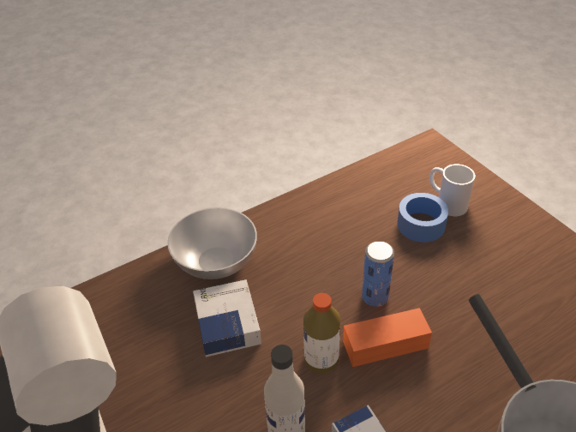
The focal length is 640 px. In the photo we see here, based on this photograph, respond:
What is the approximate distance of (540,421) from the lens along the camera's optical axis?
1038 millimetres

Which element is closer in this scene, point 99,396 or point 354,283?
point 99,396

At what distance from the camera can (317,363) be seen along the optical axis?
1104 mm

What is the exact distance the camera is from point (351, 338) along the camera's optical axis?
3.669ft

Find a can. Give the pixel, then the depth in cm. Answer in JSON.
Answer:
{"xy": [377, 273], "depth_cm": 115.6}

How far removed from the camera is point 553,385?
974 mm

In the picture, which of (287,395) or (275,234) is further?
(275,234)

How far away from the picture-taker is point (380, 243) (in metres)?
1.165

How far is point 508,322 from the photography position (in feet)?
3.898

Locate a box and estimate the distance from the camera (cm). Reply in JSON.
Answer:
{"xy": [226, 318], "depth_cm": 116.6}

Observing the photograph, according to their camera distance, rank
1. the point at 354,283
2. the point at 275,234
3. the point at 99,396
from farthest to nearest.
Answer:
the point at 275,234 → the point at 354,283 → the point at 99,396

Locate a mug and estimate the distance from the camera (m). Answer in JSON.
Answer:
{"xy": [454, 191], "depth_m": 1.353}

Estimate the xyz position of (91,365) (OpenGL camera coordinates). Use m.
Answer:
(-0.197, -0.150, -0.651)

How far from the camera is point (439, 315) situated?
1.207 meters

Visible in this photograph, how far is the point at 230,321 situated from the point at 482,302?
0.445m

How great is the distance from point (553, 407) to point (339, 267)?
18.86 inches

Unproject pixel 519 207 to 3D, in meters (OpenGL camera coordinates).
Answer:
(0.523, 0.018, -1.414)

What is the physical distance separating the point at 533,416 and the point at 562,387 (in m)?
0.091

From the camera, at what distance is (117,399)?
110.4 centimetres

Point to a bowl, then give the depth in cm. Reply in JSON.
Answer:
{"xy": [213, 243], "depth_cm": 135.5}

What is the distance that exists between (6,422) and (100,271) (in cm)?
163.5
